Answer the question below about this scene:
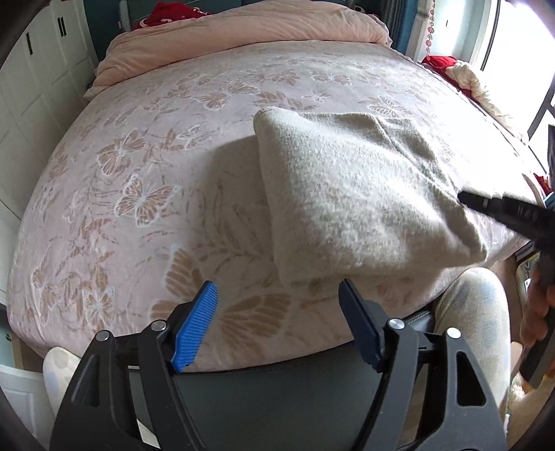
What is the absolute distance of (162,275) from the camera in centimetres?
20.5

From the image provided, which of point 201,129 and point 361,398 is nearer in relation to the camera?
point 361,398

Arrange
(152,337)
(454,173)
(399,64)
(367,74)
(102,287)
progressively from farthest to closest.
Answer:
(399,64)
(367,74)
(454,173)
(102,287)
(152,337)

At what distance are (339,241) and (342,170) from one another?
0.074 m

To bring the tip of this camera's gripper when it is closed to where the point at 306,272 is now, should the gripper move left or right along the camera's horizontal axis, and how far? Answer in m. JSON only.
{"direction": "right", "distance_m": 0.024}

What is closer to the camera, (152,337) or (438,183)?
(152,337)

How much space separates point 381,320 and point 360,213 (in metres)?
0.114

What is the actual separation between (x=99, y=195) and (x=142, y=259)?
0.183 m

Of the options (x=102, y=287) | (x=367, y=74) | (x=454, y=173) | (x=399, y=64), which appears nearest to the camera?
(x=102, y=287)

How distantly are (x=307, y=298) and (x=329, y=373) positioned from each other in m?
0.084

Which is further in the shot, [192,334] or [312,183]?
[312,183]

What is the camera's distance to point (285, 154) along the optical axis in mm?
202

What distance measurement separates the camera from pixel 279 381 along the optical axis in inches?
6.64

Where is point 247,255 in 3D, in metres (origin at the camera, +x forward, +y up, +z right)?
(0.218, -0.030, -0.029)

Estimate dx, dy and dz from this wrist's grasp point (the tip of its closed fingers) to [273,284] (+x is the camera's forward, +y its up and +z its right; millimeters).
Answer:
(73, -22, -2)

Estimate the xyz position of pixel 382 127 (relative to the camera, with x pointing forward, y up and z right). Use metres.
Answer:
(0.237, 0.130, 0.143)

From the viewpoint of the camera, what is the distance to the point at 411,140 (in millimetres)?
225

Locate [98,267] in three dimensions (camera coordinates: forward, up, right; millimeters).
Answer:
(205, -56, -232)

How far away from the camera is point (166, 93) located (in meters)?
0.453

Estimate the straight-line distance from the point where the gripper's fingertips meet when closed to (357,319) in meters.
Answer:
0.060

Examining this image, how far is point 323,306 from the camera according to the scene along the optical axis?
19.8cm

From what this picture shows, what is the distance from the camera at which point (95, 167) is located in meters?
0.312

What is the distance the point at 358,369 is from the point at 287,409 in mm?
83

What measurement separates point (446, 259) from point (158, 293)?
0.311 m

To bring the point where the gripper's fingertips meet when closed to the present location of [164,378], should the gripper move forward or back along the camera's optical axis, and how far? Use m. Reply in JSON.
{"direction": "back", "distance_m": 0.087}

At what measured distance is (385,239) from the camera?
16.6cm

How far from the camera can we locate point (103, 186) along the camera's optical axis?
28.3 centimetres
